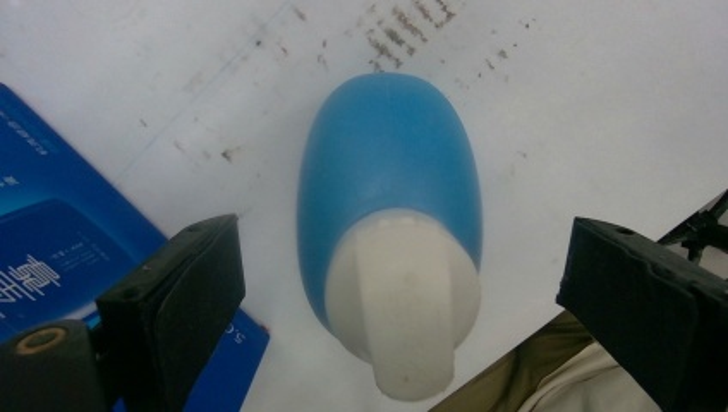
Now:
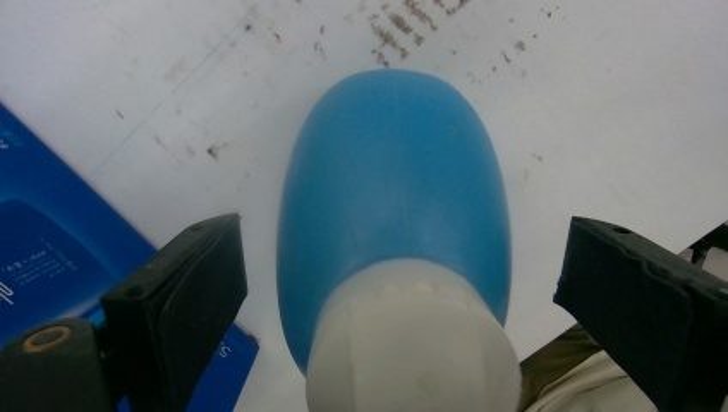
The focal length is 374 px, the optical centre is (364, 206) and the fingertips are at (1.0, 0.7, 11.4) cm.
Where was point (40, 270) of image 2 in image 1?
[79, 259]
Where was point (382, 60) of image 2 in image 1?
[378, 70]
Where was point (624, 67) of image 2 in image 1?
[596, 71]
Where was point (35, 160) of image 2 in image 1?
[68, 165]
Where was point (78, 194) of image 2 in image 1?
[105, 195]
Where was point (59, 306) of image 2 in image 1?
[96, 290]
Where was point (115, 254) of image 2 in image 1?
[140, 248]
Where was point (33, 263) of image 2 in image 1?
[73, 253]
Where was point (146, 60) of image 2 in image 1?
[168, 74]
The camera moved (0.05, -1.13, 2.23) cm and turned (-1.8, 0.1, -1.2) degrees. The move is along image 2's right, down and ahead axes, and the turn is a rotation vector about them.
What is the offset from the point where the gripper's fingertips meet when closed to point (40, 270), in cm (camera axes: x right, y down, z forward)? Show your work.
Same point in image 1: (79, 259)
Lens distortion: small
With the camera's turn undone = (79, 259) rotated by (1.8, -0.1, 1.2) degrees = (78, 241)
Shift in x = 78 - 40 = 38 px
Pixels from centre = 78 - 364 = -286 px
Depth = (focal length * move right - pixels from centre * move ahead) / shift = (374 * 0.05 - (-286) * 2.23) / 38 = (18.7 - (-637.78)) / 38 = 656.48 / 38 = 17.3 cm
Right of the camera: about -15.2 cm
Down from the camera: about 3.0 cm
From the fingertips = (right, down, depth) - fingertips = (-15.2, 3.0, 17.3) - (1.0, 0.7, 11.4) = (-16.2, 2.3, 5.9) cm
Between the fingers? no
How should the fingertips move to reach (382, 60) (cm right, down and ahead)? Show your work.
Same point in image 1: (378, 70)
Lens distortion: small
With the camera's turn undone = (378, 70) rotated by (1.8, -0.1, 1.2) degrees = (381, 57)
Shift in y = 57 - 60 = -3 px, too small to triangulate
Depth by eye: about 21.9 cm
Right of the camera = (x - centre x) * depth / focal length = (382 - 364) * 21.9 / 374 = 1.1 cm
Down from the camera = (y - centre y) * depth / focal length = (60 - 206) * 21.9 / 374 = -8.5 cm
From the fingertips = (right, down, depth) - fingertips = (1.1, -8.5, 21.9) - (1.0, 0.7, 11.4) = (0.1, -9.2, 10.5) cm
Between the fingers? no
